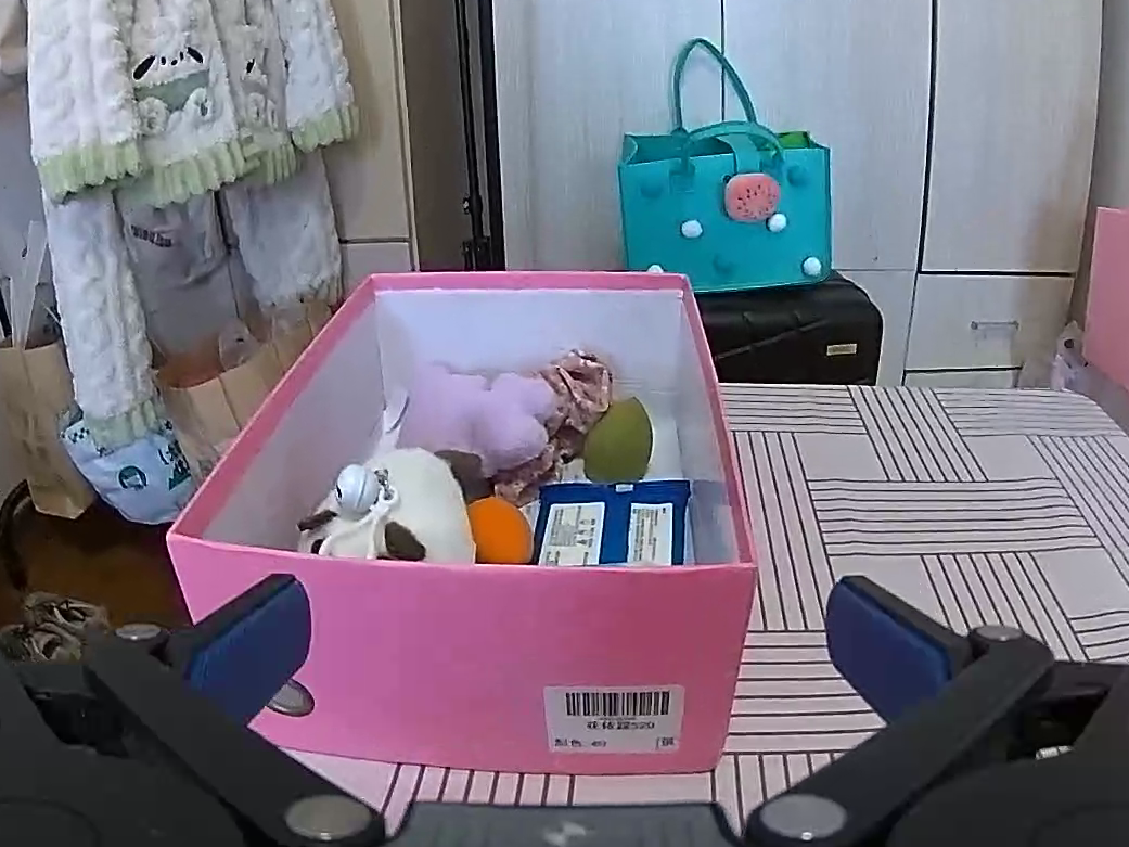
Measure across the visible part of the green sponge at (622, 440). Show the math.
True size ≈ 3.7 cm
Edges: (586, 440), (652, 440)
Apparent size = 652 - 586 = 66 px
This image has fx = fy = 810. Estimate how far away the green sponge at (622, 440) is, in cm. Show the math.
Distance from the camera = focal length * true size / apparent size = 810 * 3.7 / 66 = 45.4 cm
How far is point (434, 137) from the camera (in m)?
1.337
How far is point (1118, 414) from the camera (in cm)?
106.6
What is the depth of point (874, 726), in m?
0.294
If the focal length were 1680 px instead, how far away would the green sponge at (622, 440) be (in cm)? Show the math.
Distance from the camera = focal length * true size / apparent size = 1680 * 3.7 / 66 = 94.2 cm
